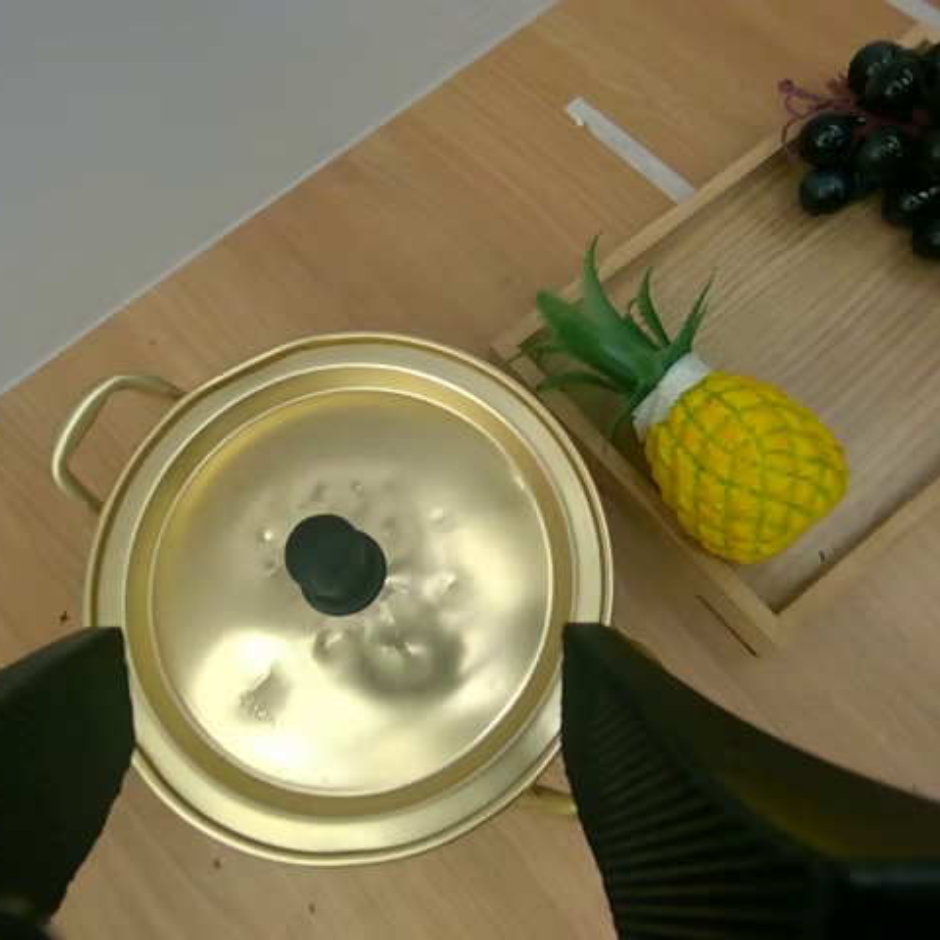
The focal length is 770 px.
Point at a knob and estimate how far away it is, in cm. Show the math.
Location: (335, 563)
Opposite edges: (302, 595), (365, 533)
Span in pixels = √((365 − 302)² + (595 − 533)²) = 88 px
Actual span ≈ 2.5 cm
Depth = focal length × actual span / span in pixels = 770 × 2.5 / 88 = 21.9 cm
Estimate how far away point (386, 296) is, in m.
0.363
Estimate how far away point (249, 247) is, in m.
0.380
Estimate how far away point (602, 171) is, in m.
0.373
